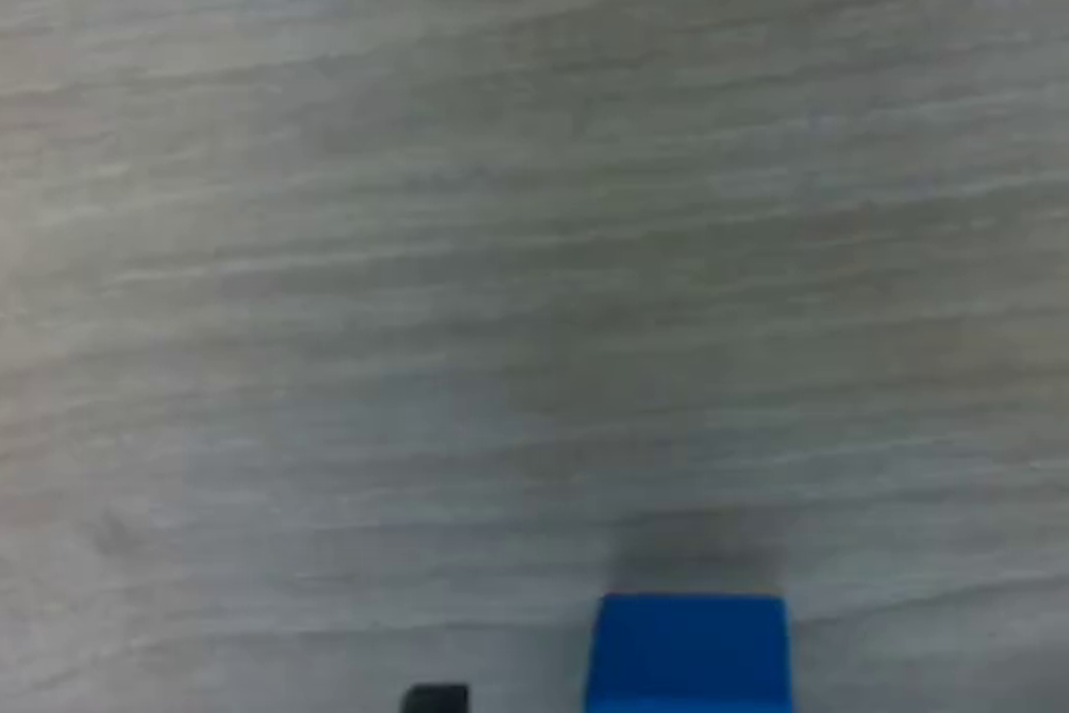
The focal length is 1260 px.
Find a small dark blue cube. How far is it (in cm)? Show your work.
Location: (690, 678)
Opposite edges: (587, 680), (790, 680)
Apparent size = 790 − 587 = 203 px
Actual size ≈ 2.5 cm
Depth = focal length × actual size ÷ apparent size = 1260 × 2.5 ÷ 203 = 15.5 cm
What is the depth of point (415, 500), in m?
0.179
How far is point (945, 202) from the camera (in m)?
0.159
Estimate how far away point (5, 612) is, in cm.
19.2
